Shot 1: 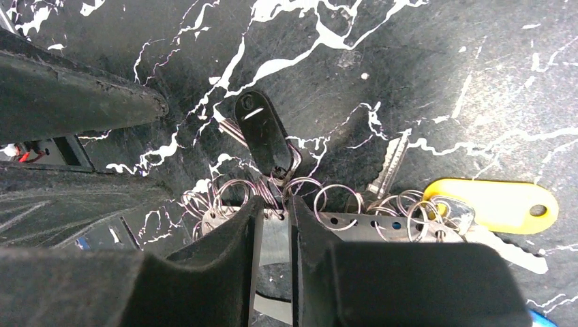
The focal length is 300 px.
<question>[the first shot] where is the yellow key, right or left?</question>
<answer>right</answer>
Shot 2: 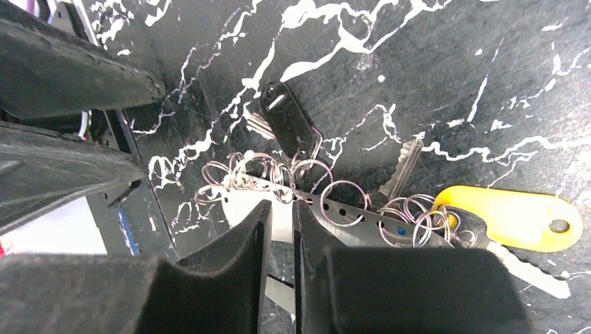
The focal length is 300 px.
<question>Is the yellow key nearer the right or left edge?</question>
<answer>right</answer>
